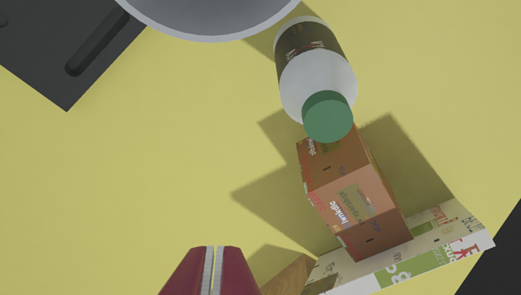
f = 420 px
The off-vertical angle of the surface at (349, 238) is 90°.
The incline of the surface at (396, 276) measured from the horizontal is 36°.
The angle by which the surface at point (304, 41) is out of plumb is 0°.
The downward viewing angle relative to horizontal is 56°.
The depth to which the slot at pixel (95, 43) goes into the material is 1 centimeter.
